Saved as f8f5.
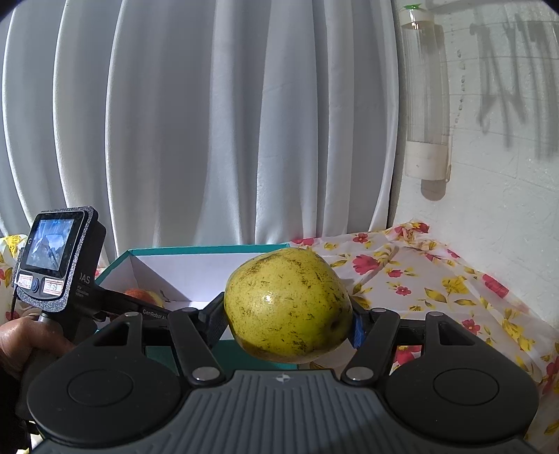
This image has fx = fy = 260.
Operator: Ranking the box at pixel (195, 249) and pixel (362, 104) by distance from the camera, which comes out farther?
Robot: pixel (362, 104)
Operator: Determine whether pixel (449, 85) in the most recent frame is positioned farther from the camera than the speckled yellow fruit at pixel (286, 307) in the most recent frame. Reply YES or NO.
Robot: YES
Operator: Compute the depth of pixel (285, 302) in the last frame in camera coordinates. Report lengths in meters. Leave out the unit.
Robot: 0.093
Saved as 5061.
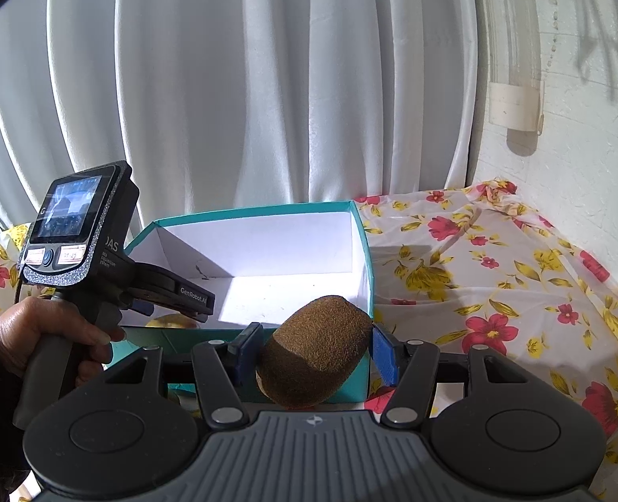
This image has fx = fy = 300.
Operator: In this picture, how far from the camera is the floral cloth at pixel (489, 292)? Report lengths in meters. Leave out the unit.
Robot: 0.342
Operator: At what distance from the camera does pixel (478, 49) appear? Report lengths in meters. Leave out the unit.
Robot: 0.441
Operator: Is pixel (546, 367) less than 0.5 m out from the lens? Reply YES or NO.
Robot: YES
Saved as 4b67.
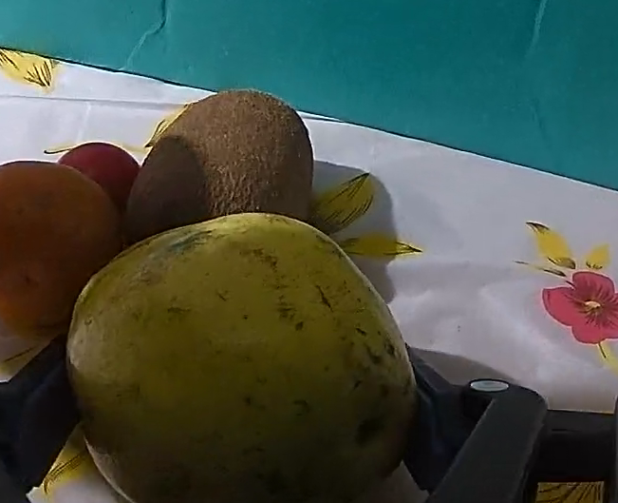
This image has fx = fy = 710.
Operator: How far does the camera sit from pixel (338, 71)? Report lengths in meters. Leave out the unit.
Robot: 0.234
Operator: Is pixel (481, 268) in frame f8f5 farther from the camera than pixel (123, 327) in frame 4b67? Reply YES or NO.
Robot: YES
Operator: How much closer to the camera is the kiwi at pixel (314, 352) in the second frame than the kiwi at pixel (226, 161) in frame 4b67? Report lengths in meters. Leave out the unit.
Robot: 0.054
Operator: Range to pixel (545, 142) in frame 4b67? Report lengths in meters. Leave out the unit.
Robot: 0.230
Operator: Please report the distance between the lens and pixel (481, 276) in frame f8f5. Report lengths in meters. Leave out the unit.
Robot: 0.419
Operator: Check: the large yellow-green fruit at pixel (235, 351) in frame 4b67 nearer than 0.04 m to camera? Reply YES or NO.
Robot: NO
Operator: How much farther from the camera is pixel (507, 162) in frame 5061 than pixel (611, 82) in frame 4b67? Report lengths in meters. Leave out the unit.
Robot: 0.293
